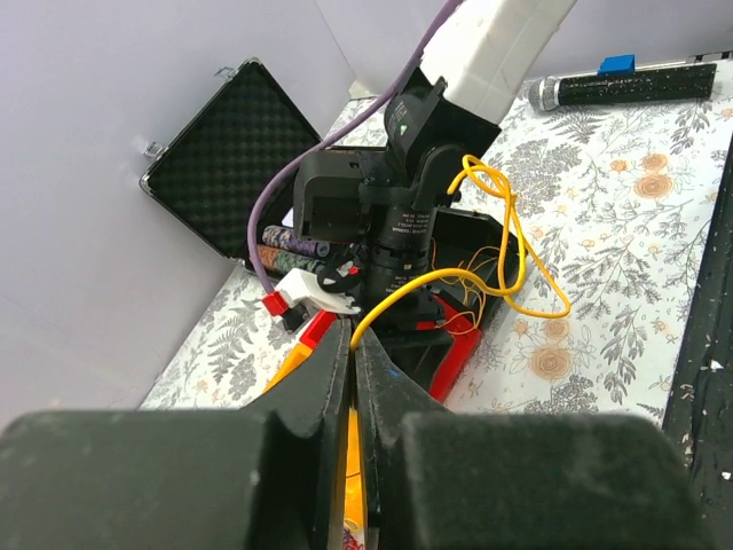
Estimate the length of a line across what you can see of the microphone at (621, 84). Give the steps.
True size ≈ 3.8 cm
Edge pixels: (621, 74), (623, 103)
Size in the image = √((623 − 621)² + (103 − 74)²) = 29 px
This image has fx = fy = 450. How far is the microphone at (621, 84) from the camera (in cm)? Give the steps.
Depth = focal length × true size ÷ size in the image = 450 × 3.8 ÷ 29 = 59.0 cm
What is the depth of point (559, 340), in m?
0.488
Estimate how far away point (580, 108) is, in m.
0.669
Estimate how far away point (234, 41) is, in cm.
78.7
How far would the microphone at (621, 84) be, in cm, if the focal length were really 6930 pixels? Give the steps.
Depth = focal length × true size ÷ size in the image = 6930 × 3.8 ÷ 29 = 908.1 cm
